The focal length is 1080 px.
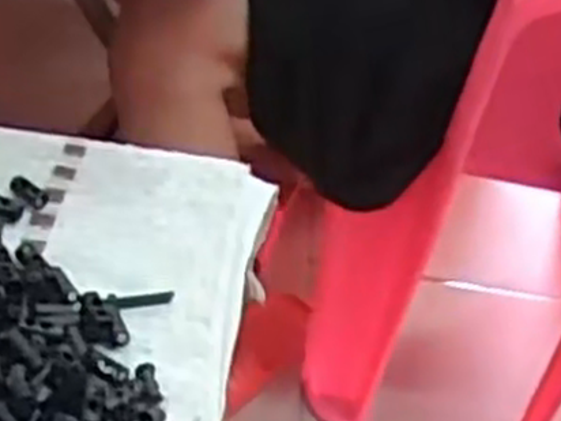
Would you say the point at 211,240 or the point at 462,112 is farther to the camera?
the point at 462,112

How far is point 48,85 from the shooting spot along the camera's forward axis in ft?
5.016

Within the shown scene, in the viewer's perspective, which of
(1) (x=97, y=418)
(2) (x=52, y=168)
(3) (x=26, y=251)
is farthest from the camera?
(2) (x=52, y=168)

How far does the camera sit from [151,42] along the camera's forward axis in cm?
86.8

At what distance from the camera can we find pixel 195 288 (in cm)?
45.9

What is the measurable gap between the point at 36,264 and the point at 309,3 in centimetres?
44.2

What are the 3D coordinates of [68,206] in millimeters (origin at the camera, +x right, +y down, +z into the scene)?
(-97, -2, 489)

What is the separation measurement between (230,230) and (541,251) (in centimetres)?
84.4

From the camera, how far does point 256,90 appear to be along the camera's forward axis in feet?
2.804

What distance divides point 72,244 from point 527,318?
2.704 ft

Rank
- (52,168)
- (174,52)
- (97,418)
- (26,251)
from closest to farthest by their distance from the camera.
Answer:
(97,418) → (26,251) → (52,168) → (174,52)

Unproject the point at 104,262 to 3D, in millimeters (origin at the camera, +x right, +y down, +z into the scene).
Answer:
(-76, 22, 460)

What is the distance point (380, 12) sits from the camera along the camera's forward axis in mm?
831

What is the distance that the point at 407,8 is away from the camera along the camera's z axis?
0.832 m

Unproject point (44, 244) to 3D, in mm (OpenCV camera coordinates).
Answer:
(-101, 15, 457)

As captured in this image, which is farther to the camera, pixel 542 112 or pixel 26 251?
pixel 542 112

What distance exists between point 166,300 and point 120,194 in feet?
0.239

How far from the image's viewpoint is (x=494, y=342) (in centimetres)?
120.1

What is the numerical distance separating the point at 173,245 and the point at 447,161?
42.1 centimetres

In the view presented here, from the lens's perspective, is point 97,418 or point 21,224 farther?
point 21,224

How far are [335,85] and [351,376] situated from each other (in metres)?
0.305

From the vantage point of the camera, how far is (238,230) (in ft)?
1.635

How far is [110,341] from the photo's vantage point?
1.389ft
